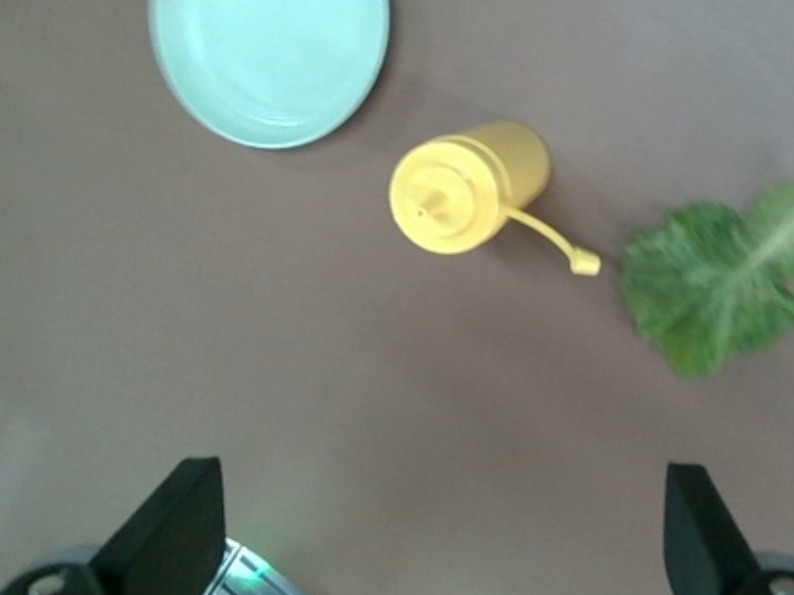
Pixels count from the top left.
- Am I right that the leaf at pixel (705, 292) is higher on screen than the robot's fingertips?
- yes
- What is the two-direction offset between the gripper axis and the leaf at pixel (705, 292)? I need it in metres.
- right 0.156 metres / down 0.040 metres
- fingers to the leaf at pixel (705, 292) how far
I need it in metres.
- 0.388 metres
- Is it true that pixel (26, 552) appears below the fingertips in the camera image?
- yes
